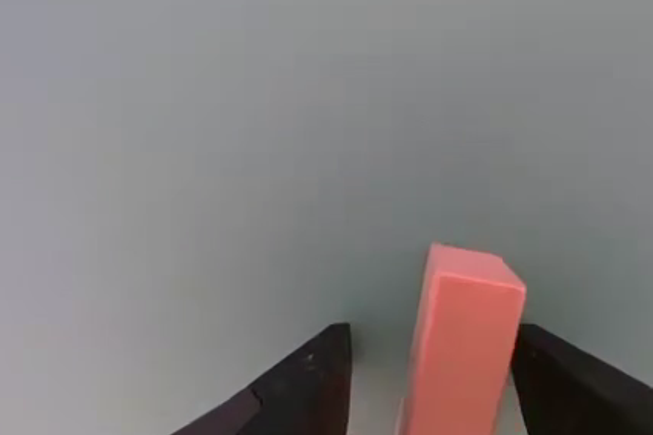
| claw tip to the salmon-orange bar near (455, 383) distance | 2.7 cm |
